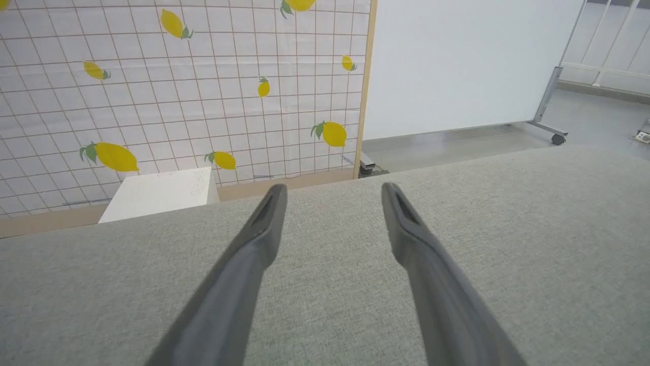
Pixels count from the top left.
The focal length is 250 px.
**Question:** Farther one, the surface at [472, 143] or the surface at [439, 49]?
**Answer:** surface at [472, 143]

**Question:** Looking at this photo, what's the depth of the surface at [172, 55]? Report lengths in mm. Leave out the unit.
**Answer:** 564

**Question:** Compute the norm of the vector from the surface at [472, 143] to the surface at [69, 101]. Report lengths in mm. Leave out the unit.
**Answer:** 1523

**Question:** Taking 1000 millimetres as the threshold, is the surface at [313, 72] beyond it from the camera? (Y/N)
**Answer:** N.

